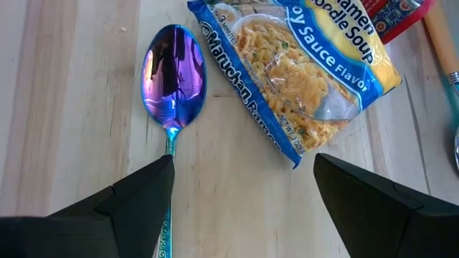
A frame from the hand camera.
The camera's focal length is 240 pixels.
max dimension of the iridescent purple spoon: 3.3 inches
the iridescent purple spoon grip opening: 1.6 inches
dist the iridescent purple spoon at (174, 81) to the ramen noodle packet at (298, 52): 3.2 inches
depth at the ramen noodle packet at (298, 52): 6.0 inches
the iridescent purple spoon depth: 5.7 inches
